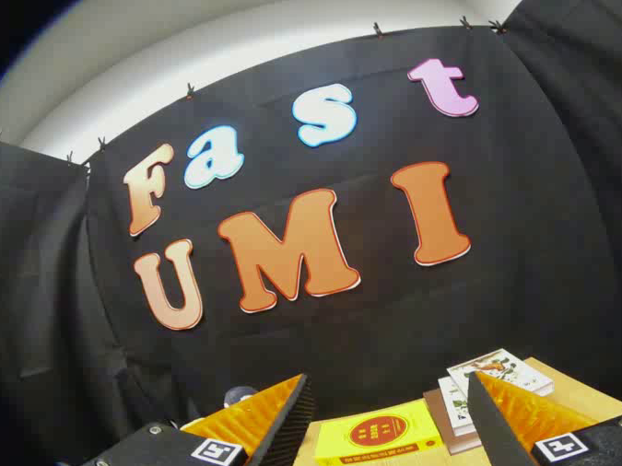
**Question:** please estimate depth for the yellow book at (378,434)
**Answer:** around 476 mm

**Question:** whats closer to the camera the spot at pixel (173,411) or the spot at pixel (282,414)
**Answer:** the spot at pixel (282,414)

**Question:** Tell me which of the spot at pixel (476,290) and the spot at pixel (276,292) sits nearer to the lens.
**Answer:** the spot at pixel (476,290)

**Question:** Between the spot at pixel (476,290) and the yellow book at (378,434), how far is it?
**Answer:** around 518 mm

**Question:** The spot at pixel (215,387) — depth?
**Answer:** around 914 mm

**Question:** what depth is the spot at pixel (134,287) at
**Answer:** around 1058 mm

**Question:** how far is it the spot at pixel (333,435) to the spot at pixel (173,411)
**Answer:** around 822 mm

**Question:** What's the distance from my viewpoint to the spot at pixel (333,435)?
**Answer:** around 519 mm

